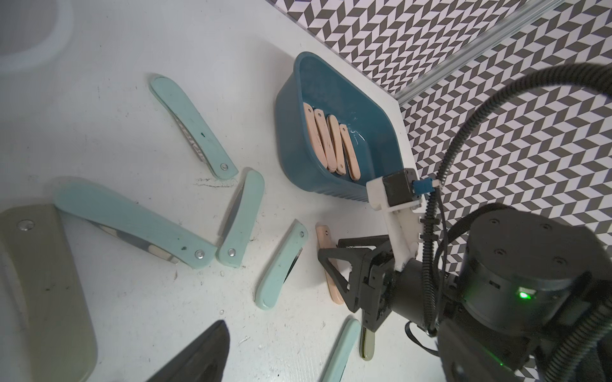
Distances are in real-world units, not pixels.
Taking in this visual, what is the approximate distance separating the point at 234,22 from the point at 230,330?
1.127ft

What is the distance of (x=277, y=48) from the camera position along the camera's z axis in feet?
1.09

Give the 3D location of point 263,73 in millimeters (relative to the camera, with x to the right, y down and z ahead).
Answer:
(-85, -171, 297)

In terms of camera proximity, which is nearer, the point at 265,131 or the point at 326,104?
the point at 265,131

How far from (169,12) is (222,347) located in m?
0.30

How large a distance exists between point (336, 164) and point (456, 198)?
0.52m

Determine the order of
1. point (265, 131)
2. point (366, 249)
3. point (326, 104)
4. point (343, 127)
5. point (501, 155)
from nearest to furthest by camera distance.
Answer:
1. point (366, 249)
2. point (265, 131)
3. point (326, 104)
4. point (343, 127)
5. point (501, 155)

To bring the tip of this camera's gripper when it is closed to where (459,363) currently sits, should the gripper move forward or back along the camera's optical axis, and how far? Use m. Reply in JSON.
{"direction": "back", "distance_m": 0.022}

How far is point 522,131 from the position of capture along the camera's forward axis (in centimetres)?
56.6

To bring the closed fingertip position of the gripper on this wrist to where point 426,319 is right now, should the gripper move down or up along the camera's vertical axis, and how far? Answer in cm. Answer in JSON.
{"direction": "down", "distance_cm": 4.7}

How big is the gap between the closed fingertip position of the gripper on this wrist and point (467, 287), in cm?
12.1

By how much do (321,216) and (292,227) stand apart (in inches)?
2.23

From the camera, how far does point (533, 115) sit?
55.0 cm

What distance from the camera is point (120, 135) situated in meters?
0.17

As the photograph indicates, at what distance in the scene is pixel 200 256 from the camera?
17.7 cm

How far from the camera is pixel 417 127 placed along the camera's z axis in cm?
74.1

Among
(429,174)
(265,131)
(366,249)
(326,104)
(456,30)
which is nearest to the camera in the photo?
(366,249)

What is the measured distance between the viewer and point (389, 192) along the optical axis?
212 millimetres

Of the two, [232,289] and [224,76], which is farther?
[224,76]

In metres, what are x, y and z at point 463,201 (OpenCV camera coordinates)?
(0.434, -0.008, 0.669)

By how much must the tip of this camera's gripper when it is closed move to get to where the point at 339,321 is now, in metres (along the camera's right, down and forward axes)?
(0.020, 0.095, 0.188)

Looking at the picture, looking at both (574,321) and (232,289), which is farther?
(232,289)

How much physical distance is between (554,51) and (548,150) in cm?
22.4

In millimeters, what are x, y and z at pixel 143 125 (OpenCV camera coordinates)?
(-150, -62, 178)

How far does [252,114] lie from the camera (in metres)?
0.27

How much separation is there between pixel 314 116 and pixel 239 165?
0.529 feet

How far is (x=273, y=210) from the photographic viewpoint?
25.2cm
